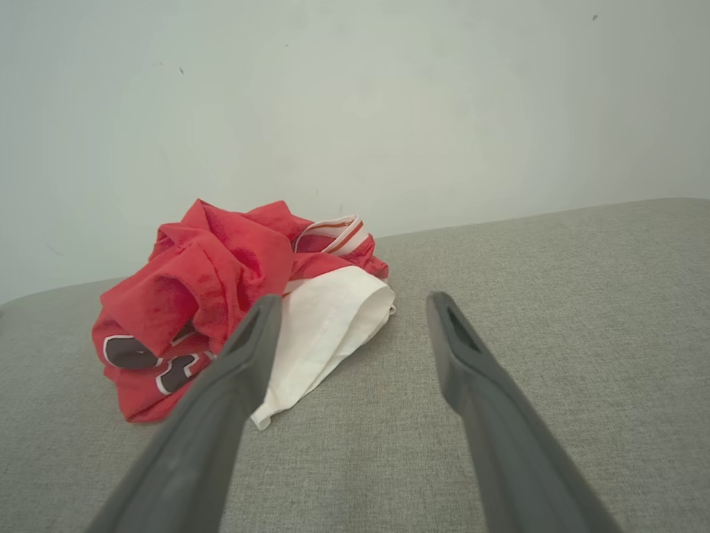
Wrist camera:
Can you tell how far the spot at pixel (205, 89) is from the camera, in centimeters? It's roughly 56.5cm from the lens.
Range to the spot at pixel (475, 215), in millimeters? Its depth is about 592mm.
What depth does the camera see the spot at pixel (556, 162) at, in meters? That's 0.543m.
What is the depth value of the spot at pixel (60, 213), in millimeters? The camera is 683mm from the spot at pixel (60, 213).
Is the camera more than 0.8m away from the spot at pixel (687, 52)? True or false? False.
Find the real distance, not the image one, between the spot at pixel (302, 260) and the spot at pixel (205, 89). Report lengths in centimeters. The distance is about 43.8cm.
